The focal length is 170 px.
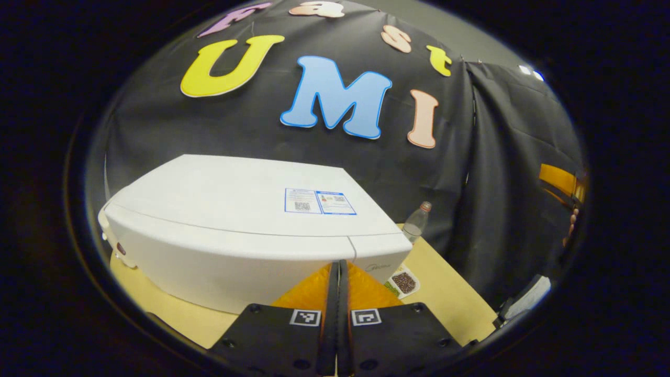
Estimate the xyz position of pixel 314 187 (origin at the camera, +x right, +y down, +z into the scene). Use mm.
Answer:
(-33, -8, 269)

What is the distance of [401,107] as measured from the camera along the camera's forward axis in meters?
0.56

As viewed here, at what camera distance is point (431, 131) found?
0.64m

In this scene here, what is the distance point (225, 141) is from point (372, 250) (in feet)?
1.70

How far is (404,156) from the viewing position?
2.120 ft

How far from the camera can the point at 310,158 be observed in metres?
0.55

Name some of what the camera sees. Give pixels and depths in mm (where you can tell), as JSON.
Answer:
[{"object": "clear plastic bottle", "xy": [416, 222]}, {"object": "wooden table", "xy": [445, 283], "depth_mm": 401}, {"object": "white microwave oven", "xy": [245, 225], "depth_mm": 150}, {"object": "food tray", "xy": [404, 281], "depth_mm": 398}]

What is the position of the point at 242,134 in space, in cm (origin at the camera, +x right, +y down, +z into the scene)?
(-28.5, -20.1, 43.1)

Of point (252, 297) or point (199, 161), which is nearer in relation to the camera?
point (252, 297)

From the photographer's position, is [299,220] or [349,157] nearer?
[299,220]

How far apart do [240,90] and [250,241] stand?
51.4cm

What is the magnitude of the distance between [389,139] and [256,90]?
1.702 ft

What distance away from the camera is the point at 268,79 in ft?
1.26

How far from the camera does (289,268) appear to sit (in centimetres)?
13.9

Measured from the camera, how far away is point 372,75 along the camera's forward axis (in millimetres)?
472

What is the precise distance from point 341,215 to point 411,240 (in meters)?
0.35

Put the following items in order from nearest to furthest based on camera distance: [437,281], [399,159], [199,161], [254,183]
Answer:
1. [254,183]
2. [199,161]
3. [437,281]
4. [399,159]

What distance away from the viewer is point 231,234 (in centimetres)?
13.2
